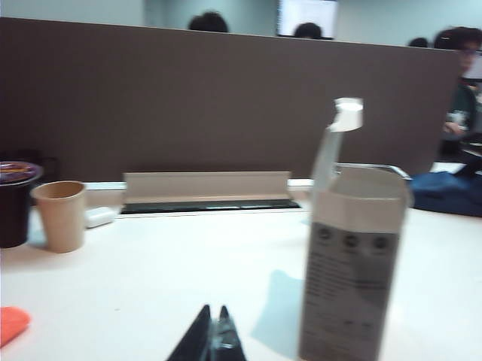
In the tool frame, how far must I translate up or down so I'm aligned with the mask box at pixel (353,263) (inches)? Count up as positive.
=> -5.0
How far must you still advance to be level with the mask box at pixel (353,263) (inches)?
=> 6.3
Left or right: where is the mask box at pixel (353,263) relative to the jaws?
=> right
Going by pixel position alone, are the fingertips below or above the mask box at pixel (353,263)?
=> below
